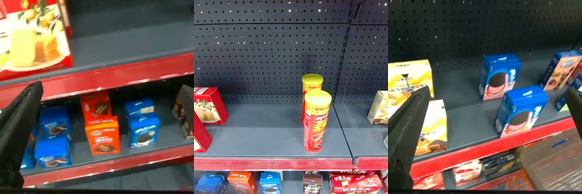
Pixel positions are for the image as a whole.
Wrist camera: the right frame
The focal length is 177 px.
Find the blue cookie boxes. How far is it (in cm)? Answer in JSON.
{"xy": [520, 110], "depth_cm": 41.6}
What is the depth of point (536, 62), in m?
0.804
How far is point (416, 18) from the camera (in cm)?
49.7
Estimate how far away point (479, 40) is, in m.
0.635
